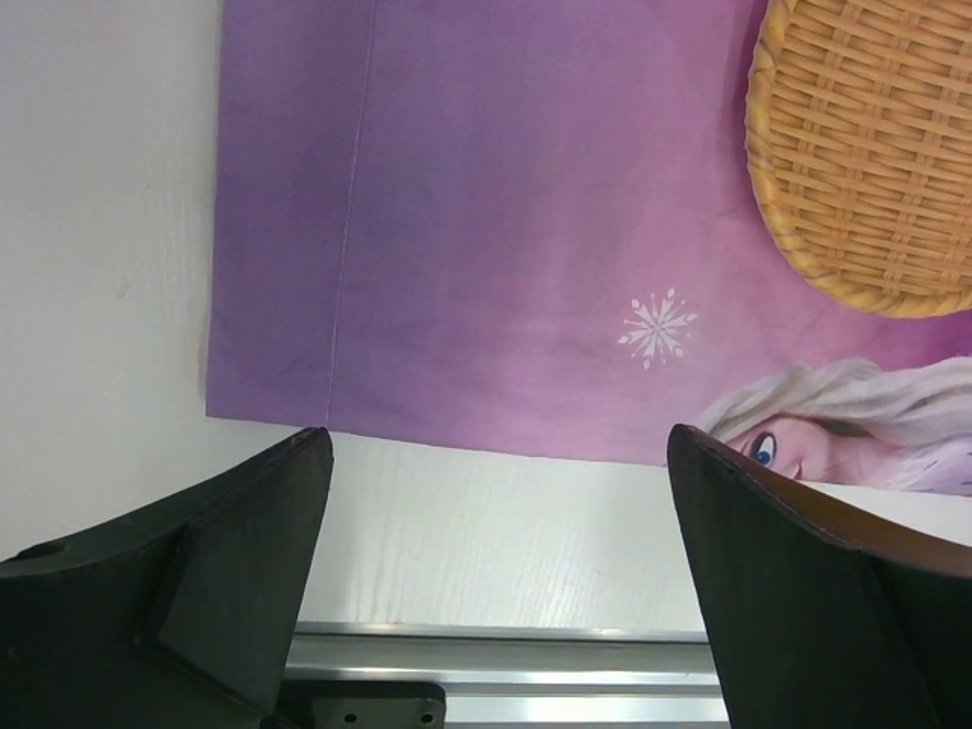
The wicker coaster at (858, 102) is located two hundred one millimetres from the end effector's fingertips.
